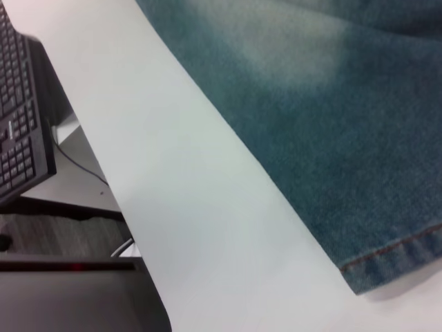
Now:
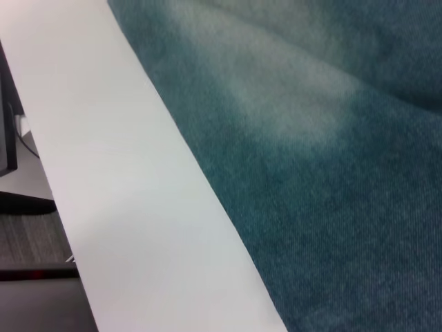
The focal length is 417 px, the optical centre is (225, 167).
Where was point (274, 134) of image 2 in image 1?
[284, 81]
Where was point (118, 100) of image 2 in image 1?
[149, 79]
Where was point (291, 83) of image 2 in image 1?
[294, 37]
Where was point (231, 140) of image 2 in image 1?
[248, 93]
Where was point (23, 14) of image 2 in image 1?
[59, 23]
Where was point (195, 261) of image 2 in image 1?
[228, 197]
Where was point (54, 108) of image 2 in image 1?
[95, 95]
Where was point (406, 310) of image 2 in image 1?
[407, 200]
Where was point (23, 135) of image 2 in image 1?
[60, 143]
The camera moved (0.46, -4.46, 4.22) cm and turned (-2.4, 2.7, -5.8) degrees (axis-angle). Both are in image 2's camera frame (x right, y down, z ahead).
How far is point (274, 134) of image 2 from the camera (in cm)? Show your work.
Same point in image 1: (284, 81)
Lens distortion: small
Without the rotation = (284, 81) rotated by (2.4, -2.7, 5.8) degrees = (274, 69)
Shift in y = 69 - 134 = -65 px
Pixels from centre = 69 - 167 = -98 px
Depth = (focal length * move down - pixels from centre * move ahead) / shift = (417 * (-4.46) - (-98) * 4.22) / (-65) = (-1859.82 - (-413.56)) / (-65) = -1446.26 / (-65) = 22.3 cm
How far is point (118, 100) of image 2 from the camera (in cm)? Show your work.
Same point in image 1: (149, 79)
Lens distortion: small
Without the rotation = (149, 79) rotated by (2.4, -2.7, 5.8) degrees = (138, 51)
Shift in y = 51 - 100 = -49 px
Pixels from centre = 51 - 167 = -116 px
Depth = (focal length * move down - pixels from centre * move ahead) / shift = (417 * (-4.46) - (-116) * 4.22) / (-49) = (-1859.82 - (-489.52)) / (-49) = -1370.3 / (-49) = 28.0 cm
